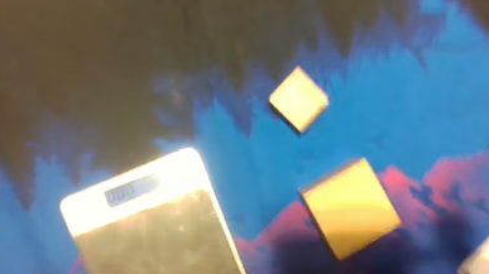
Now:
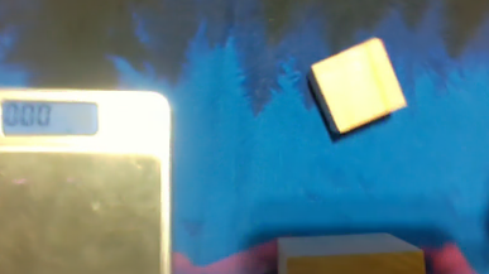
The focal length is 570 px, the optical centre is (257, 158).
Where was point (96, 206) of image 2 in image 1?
[181, 227]
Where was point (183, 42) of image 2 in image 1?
[189, 113]
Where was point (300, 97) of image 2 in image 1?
[269, 117]
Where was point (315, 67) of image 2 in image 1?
[270, 97]
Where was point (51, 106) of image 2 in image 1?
[132, 184]
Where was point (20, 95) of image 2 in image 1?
[111, 184]
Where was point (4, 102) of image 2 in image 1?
[105, 192]
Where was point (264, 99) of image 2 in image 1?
[249, 126]
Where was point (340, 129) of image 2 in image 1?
[298, 128]
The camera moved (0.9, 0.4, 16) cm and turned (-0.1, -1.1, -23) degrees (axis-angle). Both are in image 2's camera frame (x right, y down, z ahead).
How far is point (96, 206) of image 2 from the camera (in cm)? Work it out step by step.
Same point in image 1: (181, 227)
Lens distortion: small
Without the rotation = (181, 227) rotated by (0.1, 1.1, 23) degrees = (171, 193)
Disparity in x = 171 - 96 = 75 px
Pixels from centre = 171 - 257 = -86 px
Depth = (focal length · move right - pixels from centre · move ahead) / disparity = (570 · 0.9 - (-86) · 16) / 75 = (513 - (-1376)) / 75 = 1889 / 75 = 25.2 cm
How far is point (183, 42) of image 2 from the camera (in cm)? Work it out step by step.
Same point in image 1: (189, 113)
Lens distortion: small
Without the rotation = (189, 113) rotated by (0.1, 1.1, 23) degrees = (223, 91)
Disparity in y = 91 - 42 = 49 px
Pixels from centre = 91 - 158 = -67 px
Depth = (focal length · move down - pixels from centre · move ahead) / disparity = (570 · 0.4 - (-67) · 16) / 49 = (228 - (-1072)) / 49 = 1300 / 49 = 26.5 cm
